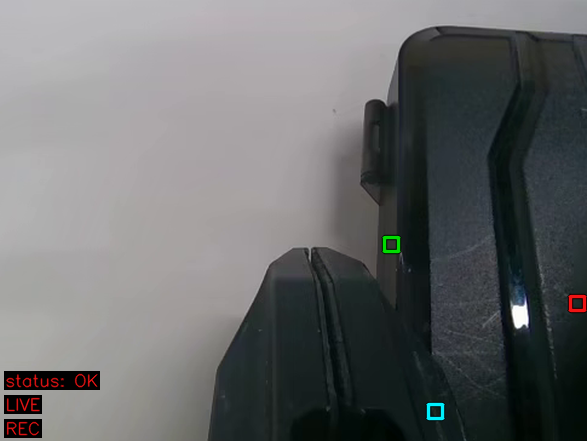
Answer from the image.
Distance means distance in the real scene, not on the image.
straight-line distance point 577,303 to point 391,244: 3.5 cm
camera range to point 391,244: 10.0 cm
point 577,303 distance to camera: 8.9 cm
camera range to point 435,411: 5.8 cm
